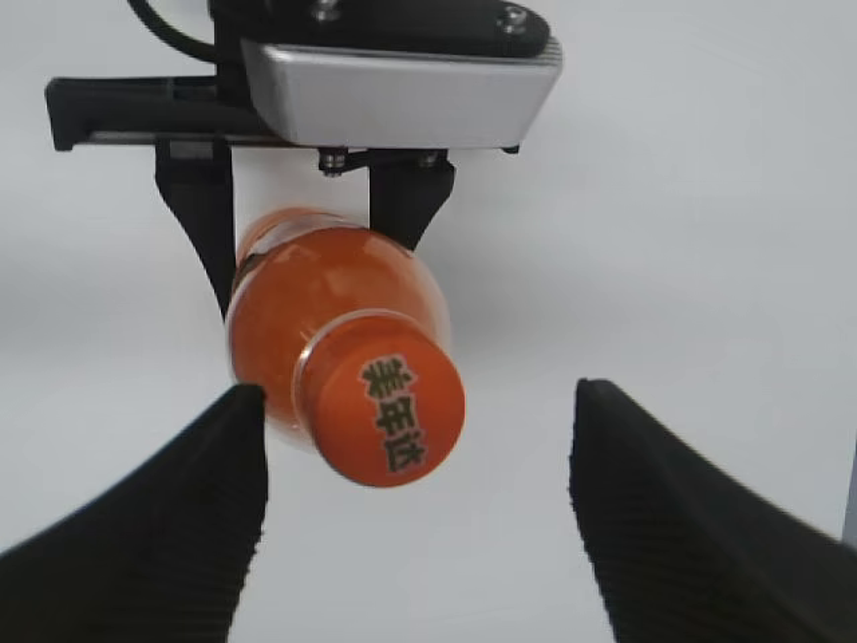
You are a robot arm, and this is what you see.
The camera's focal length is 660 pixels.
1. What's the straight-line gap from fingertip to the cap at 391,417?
0.9 cm
